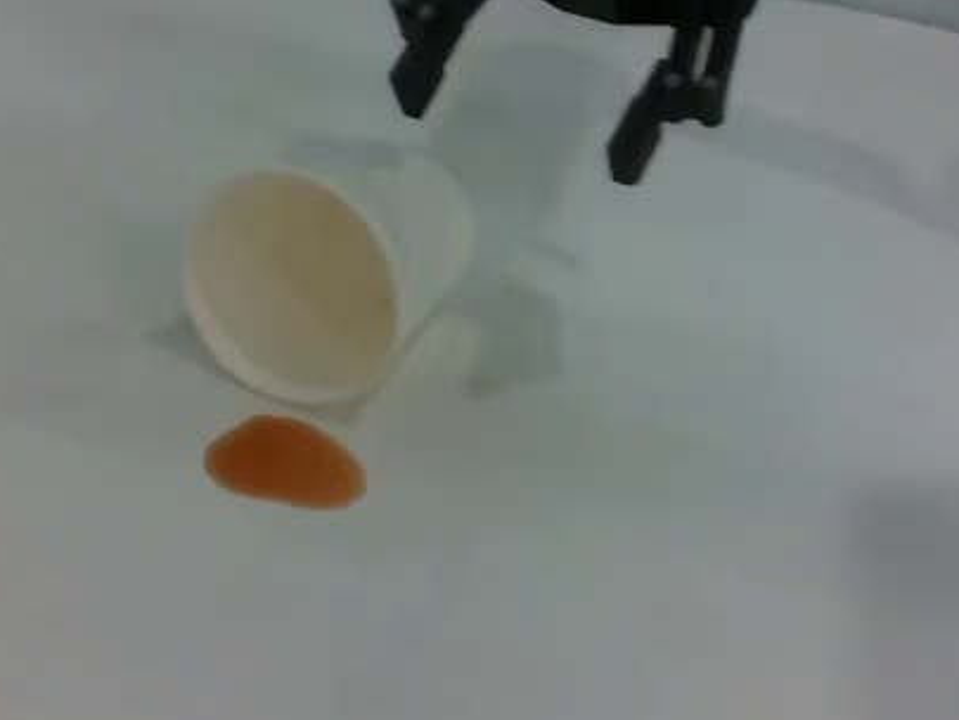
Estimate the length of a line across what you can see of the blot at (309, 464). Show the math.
Actual span: about 4.5 cm
Opposite edges: (208, 445), (366, 476)
Span in pixels = sqrt((366 - 208)^2 + (476 - 445)^2) = 161 px
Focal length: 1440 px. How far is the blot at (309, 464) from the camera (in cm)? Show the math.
Depth = focal length * actual span / span in pixels = 1440 * 4.5 / 161 = 40.2 cm
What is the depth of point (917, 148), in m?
0.68
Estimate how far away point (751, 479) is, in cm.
43.0
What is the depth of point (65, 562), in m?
0.36
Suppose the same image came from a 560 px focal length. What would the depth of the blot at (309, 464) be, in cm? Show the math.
Depth = focal length * actual span / span in pixels = 560 * 4.5 / 161 = 15.7 cm
